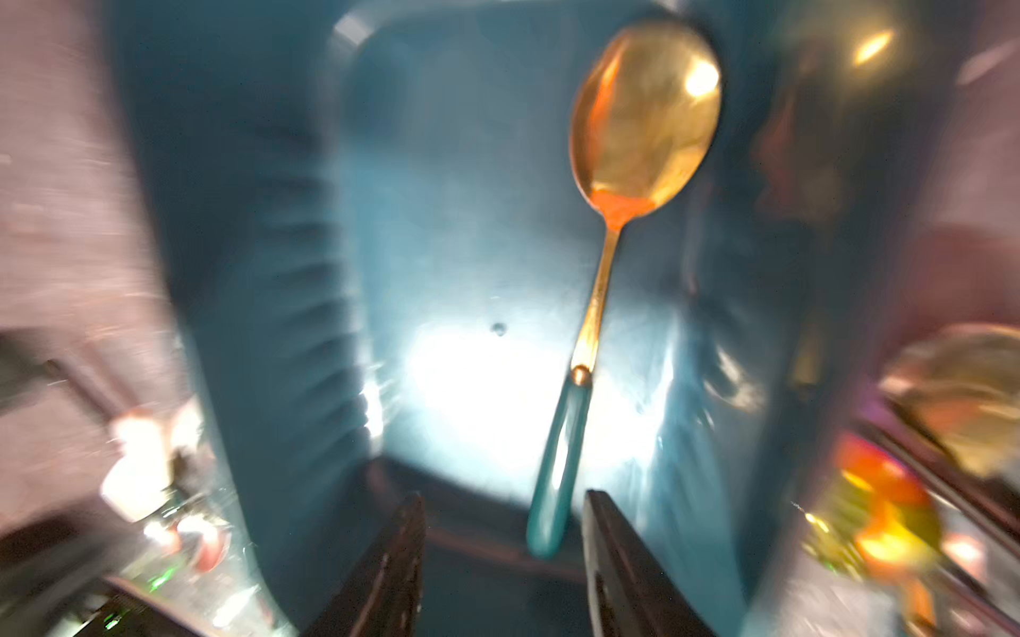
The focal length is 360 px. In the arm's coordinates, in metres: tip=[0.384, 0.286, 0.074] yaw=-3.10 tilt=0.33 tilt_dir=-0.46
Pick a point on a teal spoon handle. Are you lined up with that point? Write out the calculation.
Teal spoon handle: at (561, 458)
Spot straight below the gripper: (548, 395)
Offset right in the picture ≈ 0.007 m
Offset up in the picture ≈ -0.025 m
Picture right, in the arm's axes = (cos(yaw), sin(yaw)) = (cos(-3.10), sin(-3.10)) = (-0.999, -0.042)
Picture up, in the arm's axes = (-sin(yaw), cos(yaw)) = (0.042, -0.999)
Move = offset right · picture right + offset up · picture up = 0.007 · (-0.999, -0.042) + (-0.025) · (0.042, -0.999) = (-0.008, 0.025) m
Goal = tip + move = (0.384, 0.286) + (-0.008, 0.025) = (0.376, 0.311) m
Distance to move = √((-0.008)² + 0.025²) = 0.026 m
Lined up (within 0.02 m)? 0.026 ≥ 0.02, so no
